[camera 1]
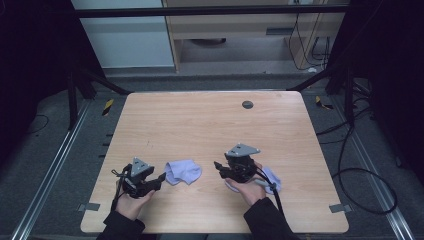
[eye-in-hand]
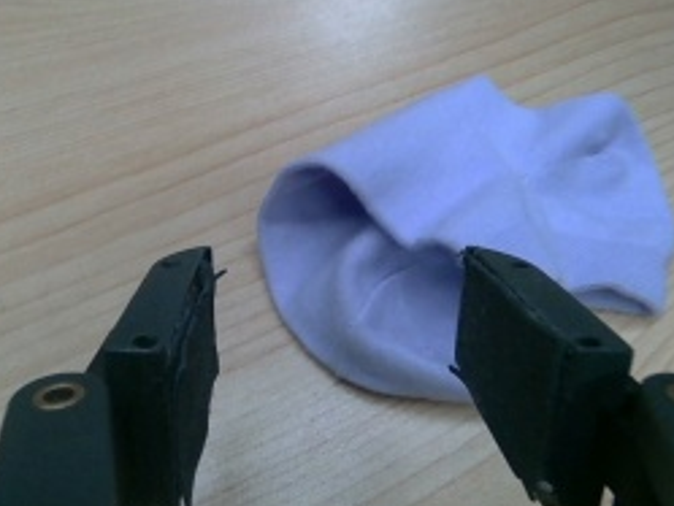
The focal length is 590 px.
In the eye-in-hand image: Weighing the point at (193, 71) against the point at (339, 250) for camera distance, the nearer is the point at (339, 250).
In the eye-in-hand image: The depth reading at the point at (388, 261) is sixteen centimetres.
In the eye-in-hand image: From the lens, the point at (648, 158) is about twenty centimetres away.
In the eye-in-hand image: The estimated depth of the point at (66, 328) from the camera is fifteen centimetres.
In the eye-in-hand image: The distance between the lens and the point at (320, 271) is sixteen centimetres.
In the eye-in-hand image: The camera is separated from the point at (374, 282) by sixteen centimetres.
